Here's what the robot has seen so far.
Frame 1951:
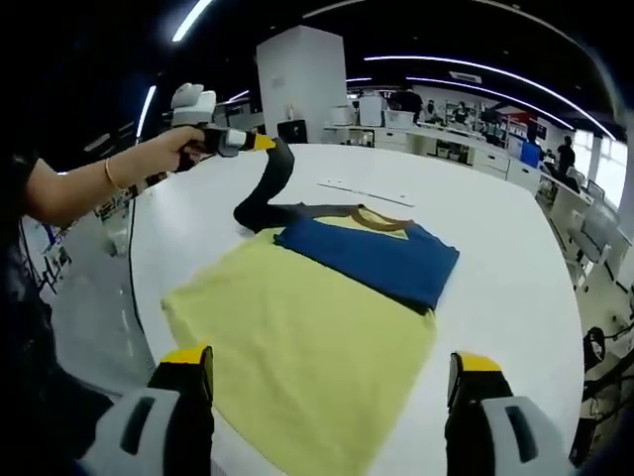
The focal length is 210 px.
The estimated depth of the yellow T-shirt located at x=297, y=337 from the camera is 9.0 inches.
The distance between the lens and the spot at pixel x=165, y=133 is 7.0 inches.
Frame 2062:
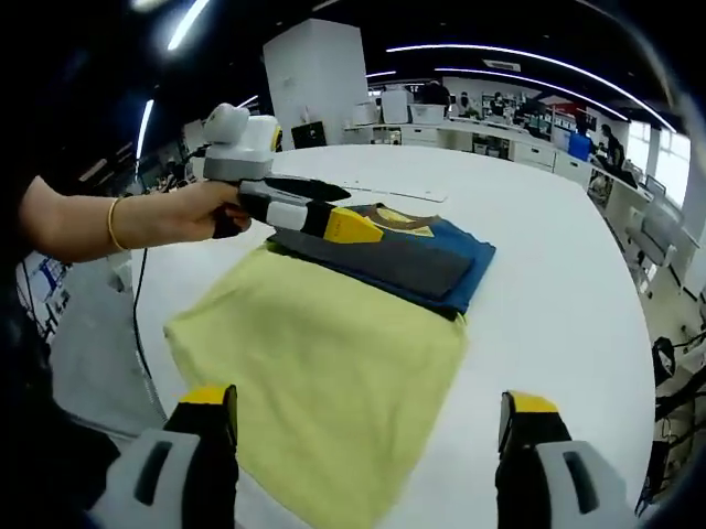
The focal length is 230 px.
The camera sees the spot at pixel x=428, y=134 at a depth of 71.1 inches.
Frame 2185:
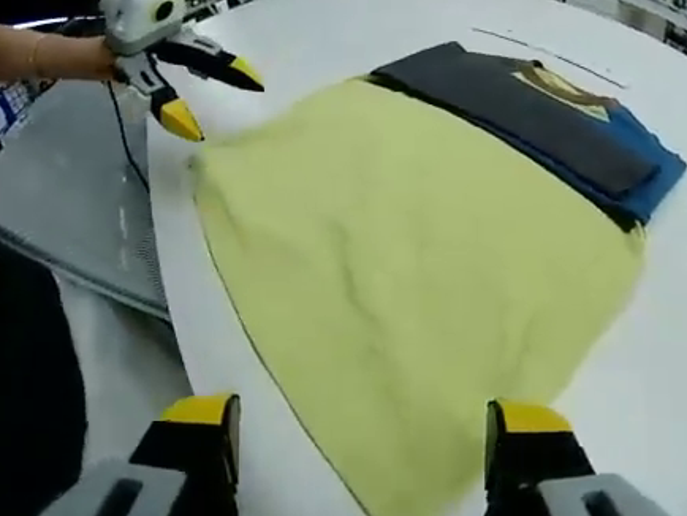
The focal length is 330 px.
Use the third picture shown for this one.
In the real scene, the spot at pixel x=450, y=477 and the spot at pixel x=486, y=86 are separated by 14.0 inches, point to point.
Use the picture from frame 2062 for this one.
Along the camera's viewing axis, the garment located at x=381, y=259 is 12.3 inches out.
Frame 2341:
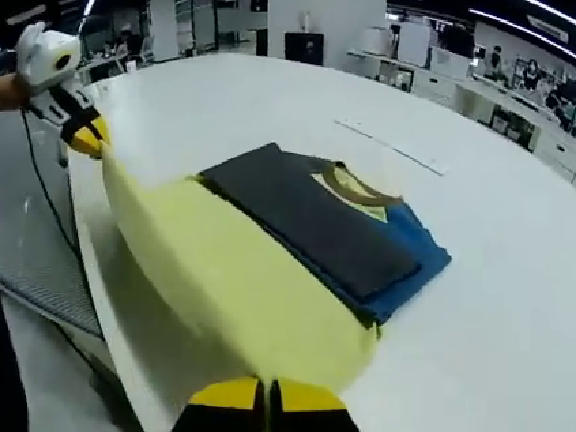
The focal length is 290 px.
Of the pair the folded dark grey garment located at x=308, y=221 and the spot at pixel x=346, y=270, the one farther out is the folded dark grey garment located at x=308, y=221.
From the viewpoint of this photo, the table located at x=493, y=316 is 10.0 inches away.
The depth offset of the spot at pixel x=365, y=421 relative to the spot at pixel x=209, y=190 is -8.8 inches.
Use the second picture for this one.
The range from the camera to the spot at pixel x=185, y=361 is 8.7 inches.
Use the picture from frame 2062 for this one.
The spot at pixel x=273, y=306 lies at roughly 10.8 inches from the camera.
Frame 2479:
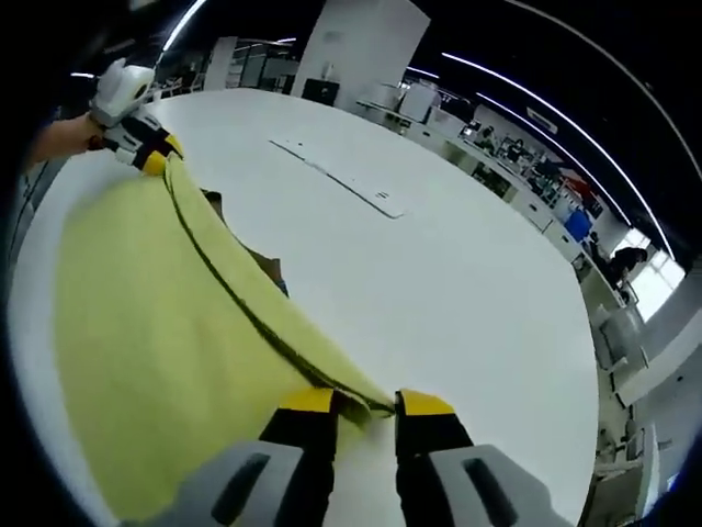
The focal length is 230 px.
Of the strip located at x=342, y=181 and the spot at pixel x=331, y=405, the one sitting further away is the strip located at x=342, y=181.
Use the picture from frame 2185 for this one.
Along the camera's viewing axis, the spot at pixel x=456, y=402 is 5.6 inches out.
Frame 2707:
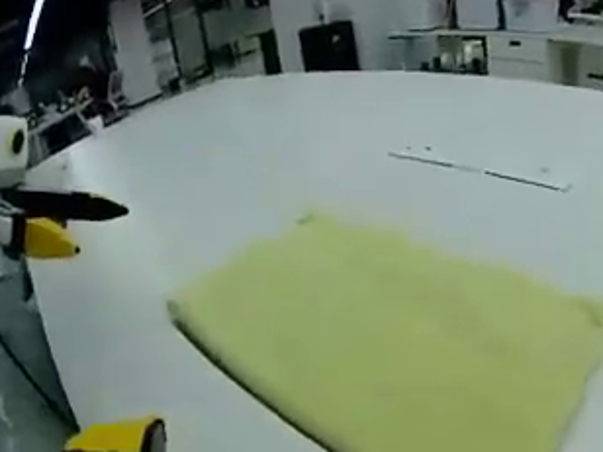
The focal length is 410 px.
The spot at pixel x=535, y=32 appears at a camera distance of 71.9 inches.
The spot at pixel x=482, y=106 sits 30.9 inches from the camera.
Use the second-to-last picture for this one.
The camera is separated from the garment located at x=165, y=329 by 4.1 inches.
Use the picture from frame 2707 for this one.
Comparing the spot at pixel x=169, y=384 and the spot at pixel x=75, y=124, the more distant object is the spot at pixel x=75, y=124.
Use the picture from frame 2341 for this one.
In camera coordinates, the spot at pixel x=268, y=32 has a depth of 106.2 inches.
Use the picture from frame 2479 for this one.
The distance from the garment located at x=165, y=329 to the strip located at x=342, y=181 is 10.7 inches.
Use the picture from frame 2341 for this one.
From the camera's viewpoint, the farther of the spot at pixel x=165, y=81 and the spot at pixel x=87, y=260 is the spot at pixel x=165, y=81.
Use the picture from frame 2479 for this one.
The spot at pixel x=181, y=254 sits 5.5 inches from the camera.
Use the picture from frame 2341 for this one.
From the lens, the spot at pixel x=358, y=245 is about 12.4 inches away.
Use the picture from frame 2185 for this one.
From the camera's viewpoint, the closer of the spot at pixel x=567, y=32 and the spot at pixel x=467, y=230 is the spot at pixel x=467, y=230.
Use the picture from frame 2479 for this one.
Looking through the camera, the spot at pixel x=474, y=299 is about 8.7 inches away.
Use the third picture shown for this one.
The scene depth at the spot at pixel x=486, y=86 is 11.9 inches.
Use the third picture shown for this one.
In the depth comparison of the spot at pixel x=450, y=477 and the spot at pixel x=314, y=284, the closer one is the spot at pixel x=450, y=477.
